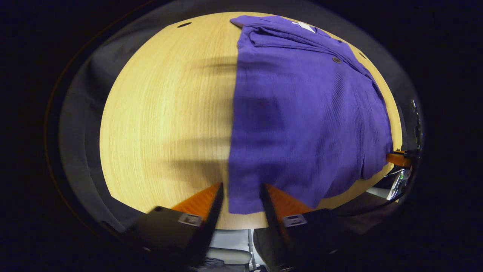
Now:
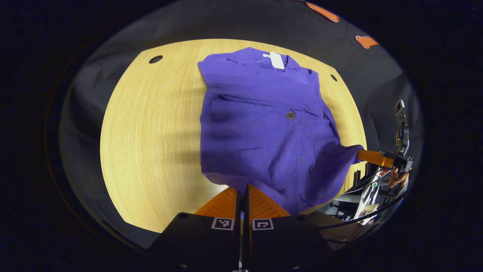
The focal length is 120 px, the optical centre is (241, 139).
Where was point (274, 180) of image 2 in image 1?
[340, 123]
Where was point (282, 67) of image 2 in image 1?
[313, 31]
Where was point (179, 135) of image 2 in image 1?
[208, 59]
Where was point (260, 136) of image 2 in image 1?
[312, 67]
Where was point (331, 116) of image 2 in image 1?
[370, 77]
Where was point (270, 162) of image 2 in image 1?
[331, 97]
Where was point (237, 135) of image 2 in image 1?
[286, 61]
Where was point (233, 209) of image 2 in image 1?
on the gripper
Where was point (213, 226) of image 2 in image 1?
on the gripper
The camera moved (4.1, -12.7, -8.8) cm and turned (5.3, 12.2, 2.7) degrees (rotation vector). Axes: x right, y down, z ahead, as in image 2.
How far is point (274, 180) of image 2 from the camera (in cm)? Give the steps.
Match in image 1: (340, 123)
Lens distortion: too large to triangulate
Depth ~ 25.3 cm
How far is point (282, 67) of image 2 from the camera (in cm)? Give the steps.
Match in image 1: (313, 31)
Lens distortion: too large to triangulate
Depth ~ 36.3 cm
